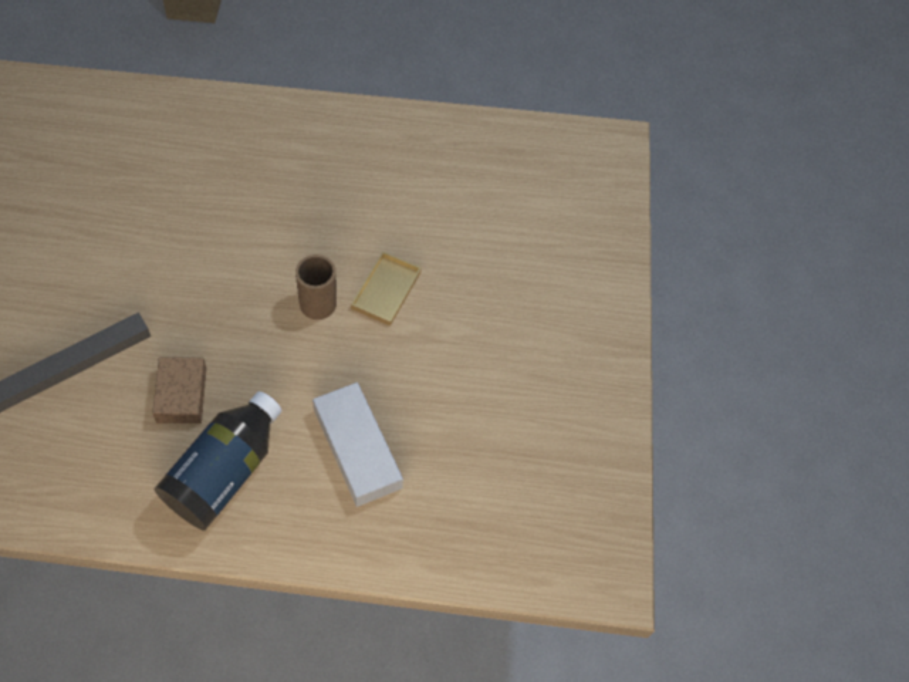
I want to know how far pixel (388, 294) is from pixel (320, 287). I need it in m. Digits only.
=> 0.095
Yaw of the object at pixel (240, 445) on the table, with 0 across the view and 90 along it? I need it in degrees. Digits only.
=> 57
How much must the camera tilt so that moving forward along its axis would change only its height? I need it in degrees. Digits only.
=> 29
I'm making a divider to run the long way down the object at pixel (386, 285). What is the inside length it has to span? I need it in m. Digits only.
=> 0.070
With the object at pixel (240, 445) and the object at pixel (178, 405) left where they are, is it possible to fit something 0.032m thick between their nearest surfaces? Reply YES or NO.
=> NO
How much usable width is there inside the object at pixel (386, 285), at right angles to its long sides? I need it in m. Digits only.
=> 0.042
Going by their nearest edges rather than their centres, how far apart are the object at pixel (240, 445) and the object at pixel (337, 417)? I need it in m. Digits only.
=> 0.032
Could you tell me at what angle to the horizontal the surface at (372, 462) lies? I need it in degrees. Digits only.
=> 0
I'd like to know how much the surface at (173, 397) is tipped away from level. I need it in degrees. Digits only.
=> 0
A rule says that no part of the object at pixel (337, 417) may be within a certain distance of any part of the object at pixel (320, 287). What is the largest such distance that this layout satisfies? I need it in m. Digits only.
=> 0.091
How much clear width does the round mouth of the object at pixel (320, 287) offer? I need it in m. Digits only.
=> 0.034
